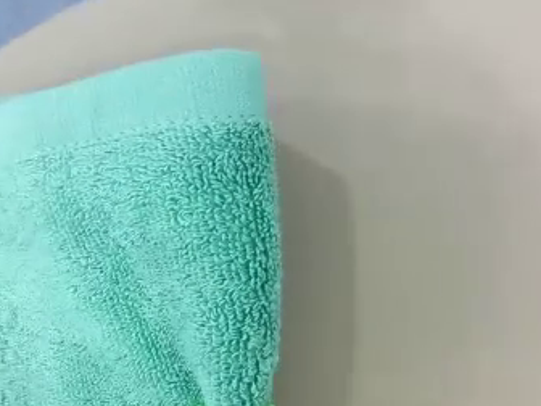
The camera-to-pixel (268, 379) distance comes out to 12 centimetres.
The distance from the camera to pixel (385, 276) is 17 centimetres.
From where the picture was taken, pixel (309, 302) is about 18 centimetres away.
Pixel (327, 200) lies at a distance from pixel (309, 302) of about 3 centimetres.
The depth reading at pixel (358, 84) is 18 centimetres.
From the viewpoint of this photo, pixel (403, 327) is 17 centimetres away.
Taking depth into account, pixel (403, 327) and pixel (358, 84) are 8 centimetres apart.
